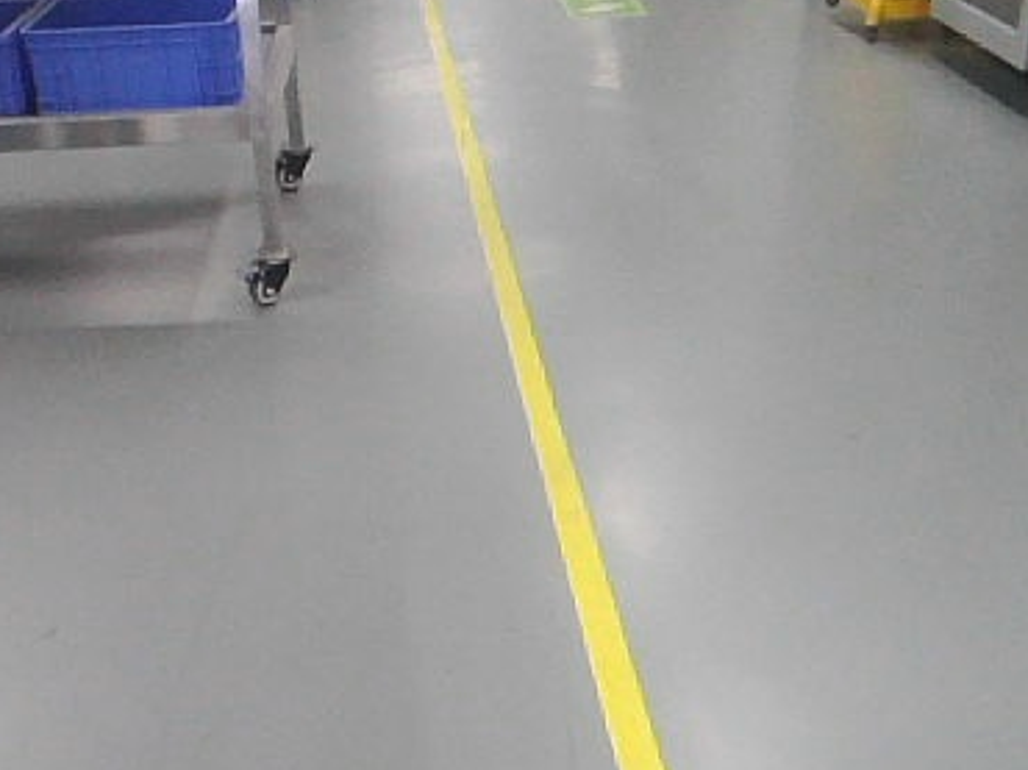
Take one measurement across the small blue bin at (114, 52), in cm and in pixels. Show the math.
Physical size: about 41.5 cm
Endpoints: (30, 57), (241, 45)
Apparent size = sqrt((241 - 30)^2 + (57 - 45)^2) = 211 px
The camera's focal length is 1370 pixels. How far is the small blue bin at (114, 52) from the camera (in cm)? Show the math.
Depth = focal length * physical size / apparent size = 1370 * 41.5 / 211 = 269.5 cm
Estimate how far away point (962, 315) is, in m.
2.638
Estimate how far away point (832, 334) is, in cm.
259.4
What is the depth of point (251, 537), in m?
2.099
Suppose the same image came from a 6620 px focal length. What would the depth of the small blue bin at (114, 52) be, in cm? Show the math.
Depth = focal length * physical size / apparent size = 6620 * 41.5 / 211 = 1302.0 cm
